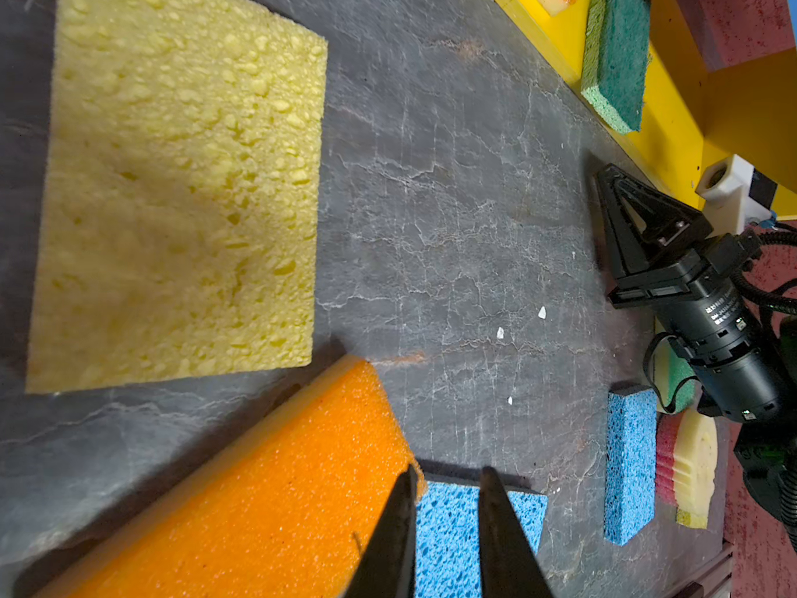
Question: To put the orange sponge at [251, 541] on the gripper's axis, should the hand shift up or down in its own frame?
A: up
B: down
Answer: B

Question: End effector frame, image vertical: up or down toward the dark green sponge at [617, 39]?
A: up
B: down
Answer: A

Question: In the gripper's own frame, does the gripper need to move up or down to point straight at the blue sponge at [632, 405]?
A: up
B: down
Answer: B

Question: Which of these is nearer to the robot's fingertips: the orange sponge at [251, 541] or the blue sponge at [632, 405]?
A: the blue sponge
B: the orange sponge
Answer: B

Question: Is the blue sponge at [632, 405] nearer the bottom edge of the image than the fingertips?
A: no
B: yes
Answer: A

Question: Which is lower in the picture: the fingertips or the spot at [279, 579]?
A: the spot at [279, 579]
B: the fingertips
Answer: A

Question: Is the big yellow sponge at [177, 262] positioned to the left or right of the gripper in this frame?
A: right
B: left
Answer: B

